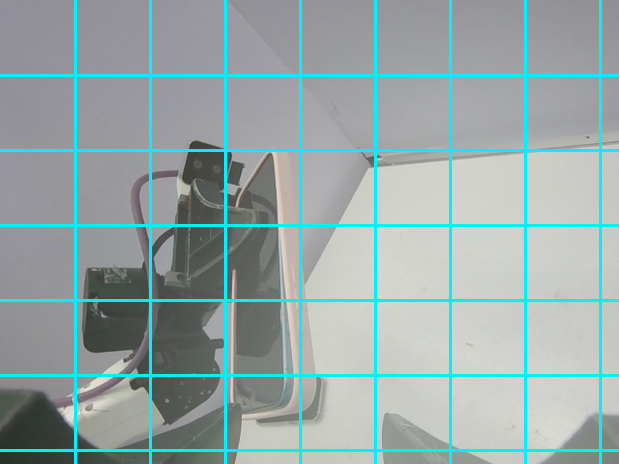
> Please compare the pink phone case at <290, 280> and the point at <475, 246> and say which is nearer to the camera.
the pink phone case at <290, 280>
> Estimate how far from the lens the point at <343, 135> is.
93.3cm
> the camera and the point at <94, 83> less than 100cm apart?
yes
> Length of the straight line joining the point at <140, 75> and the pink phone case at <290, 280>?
60.7cm
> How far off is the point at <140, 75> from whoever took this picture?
64.0cm
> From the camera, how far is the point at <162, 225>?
68.4cm
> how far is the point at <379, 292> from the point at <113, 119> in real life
52.8cm
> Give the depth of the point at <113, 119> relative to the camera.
62.0cm
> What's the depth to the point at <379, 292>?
65.1cm
